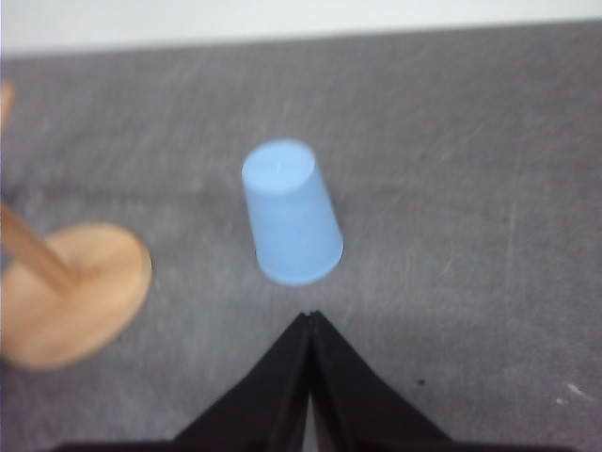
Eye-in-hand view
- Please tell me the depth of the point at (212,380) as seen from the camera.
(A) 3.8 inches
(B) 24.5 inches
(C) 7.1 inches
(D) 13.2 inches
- D
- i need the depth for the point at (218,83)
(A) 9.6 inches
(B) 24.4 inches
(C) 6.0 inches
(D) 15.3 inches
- B
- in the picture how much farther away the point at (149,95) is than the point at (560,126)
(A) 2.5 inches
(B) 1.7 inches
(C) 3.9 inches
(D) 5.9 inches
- D
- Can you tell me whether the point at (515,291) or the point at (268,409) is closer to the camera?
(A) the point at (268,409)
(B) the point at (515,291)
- A
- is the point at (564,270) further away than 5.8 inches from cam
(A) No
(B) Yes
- B
